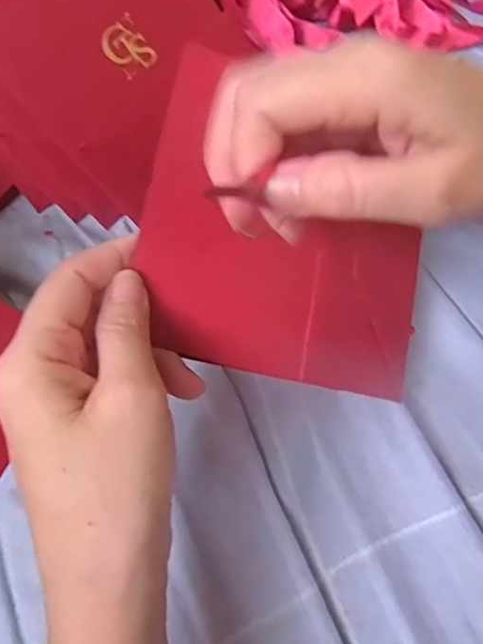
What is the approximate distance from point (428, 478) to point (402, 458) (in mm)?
14

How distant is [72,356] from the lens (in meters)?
0.192

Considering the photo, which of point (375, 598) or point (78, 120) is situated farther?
point (78, 120)

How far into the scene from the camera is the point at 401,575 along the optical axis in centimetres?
25.9

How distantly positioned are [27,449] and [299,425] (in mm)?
144

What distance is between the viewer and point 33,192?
1.135 feet

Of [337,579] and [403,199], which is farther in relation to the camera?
[337,579]

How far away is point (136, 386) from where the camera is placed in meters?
0.181

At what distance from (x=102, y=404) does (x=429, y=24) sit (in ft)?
1.185

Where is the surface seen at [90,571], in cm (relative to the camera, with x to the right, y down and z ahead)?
(-4.3, 7.1, 17.0)

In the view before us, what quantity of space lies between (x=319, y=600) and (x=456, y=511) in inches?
2.84

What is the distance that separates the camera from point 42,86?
0.970ft

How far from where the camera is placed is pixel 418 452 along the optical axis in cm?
26.8

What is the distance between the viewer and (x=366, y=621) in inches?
10.04

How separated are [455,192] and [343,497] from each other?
0.167 metres

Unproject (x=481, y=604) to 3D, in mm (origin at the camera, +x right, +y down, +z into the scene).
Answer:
(103, 118, 249)

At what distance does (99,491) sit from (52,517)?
16 mm

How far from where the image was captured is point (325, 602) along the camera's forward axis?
25.3 centimetres

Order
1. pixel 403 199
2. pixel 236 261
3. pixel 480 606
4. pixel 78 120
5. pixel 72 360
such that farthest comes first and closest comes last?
1. pixel 78 120
2. pixel 480 606
3. pixel 236 261
4. pixel 72 360
5. pixel 403 199

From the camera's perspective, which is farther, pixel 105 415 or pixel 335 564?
pixel 335 564

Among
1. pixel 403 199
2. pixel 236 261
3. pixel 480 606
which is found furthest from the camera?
pixel 480 606

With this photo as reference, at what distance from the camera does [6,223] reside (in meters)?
0.355

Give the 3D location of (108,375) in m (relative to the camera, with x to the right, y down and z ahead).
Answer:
(-0.044, 0.017, 0.185)
